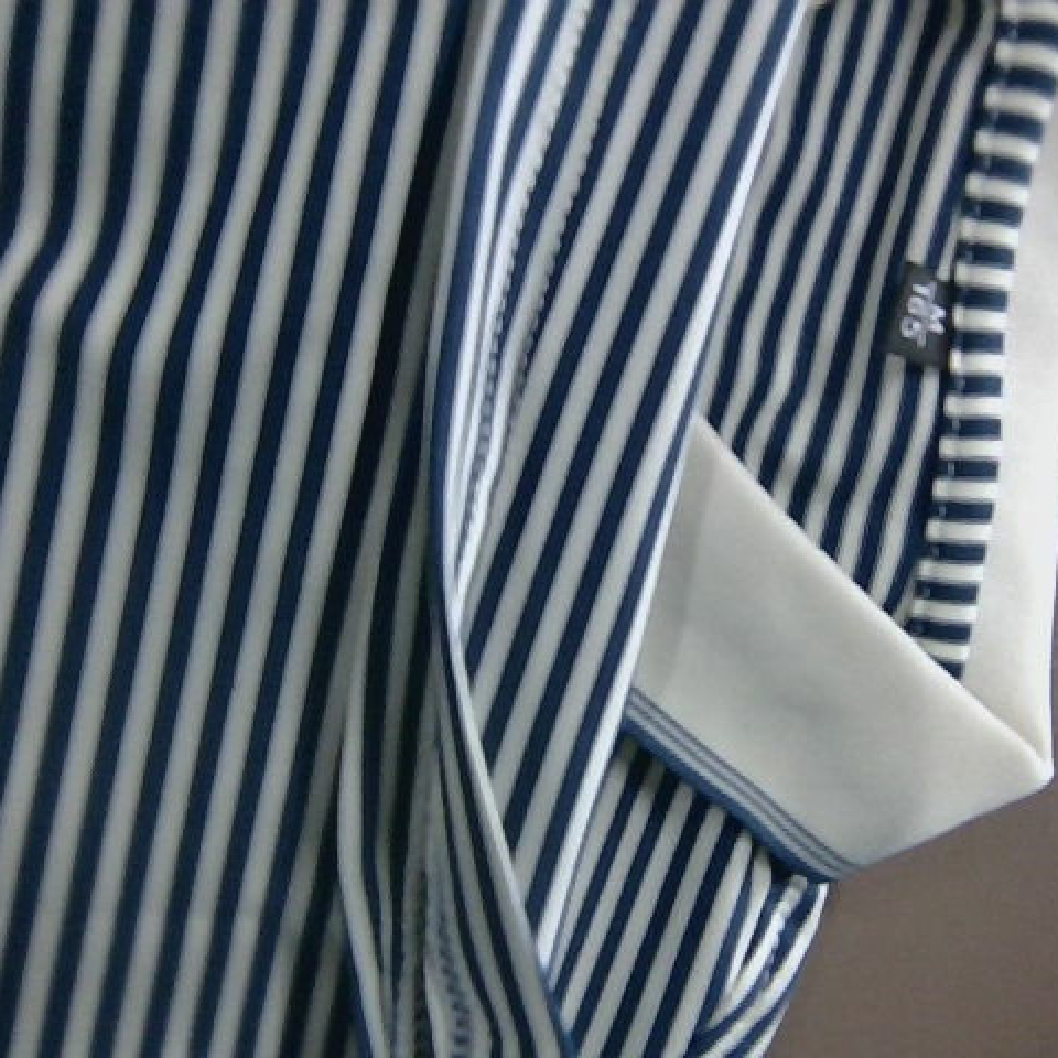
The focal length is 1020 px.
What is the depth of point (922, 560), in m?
0.16
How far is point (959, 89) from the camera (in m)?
0.15
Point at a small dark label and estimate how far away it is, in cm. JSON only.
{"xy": [920, 329], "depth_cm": 15.7}
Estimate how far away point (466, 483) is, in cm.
13.7
